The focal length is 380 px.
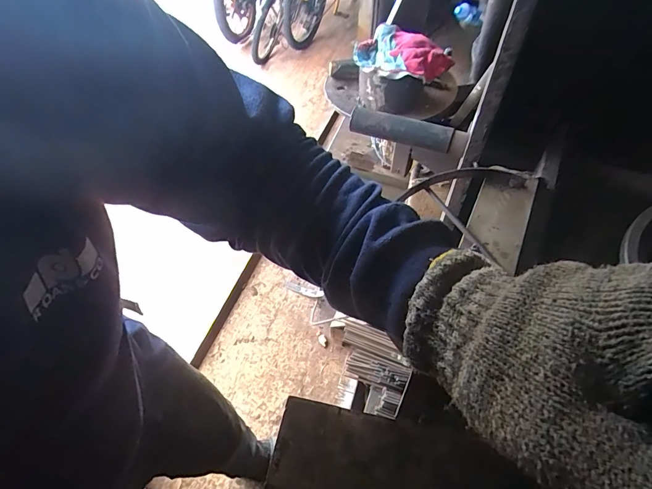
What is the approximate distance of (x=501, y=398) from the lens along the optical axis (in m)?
0.14

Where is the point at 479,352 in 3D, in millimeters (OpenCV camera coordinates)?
(61, 43, 150)

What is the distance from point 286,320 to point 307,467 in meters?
1.19

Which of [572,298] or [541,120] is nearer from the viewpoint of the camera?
[572,298]

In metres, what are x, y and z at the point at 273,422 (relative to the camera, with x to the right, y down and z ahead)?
(-0.159, 0.542, 1.156)

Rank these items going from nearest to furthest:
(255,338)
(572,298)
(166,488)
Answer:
(572,298), (166,488), (255,338)

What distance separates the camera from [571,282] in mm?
144

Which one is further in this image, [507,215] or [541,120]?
[541,120]

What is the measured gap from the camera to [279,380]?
124.1cm

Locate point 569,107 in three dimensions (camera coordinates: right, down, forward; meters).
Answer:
(0.341, -0.192, 0.531)

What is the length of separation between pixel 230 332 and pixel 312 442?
1196 millimetres

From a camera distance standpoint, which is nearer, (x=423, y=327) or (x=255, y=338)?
(x=423, y=327)

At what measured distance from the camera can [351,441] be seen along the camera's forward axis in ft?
0.69

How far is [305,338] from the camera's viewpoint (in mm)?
1323

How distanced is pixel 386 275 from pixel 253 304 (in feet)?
4.13

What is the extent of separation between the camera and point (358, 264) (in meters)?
0.21

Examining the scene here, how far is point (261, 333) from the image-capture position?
1341 millimetres

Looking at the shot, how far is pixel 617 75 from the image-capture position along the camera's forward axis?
1.519 ft

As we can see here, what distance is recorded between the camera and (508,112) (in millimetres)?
541

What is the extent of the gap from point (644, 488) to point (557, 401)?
0.093 feet

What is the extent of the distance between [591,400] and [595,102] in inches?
20.39

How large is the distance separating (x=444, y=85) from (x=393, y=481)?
2.205 feet

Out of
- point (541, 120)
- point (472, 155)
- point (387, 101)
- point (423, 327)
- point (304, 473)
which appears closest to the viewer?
point (423, 327)
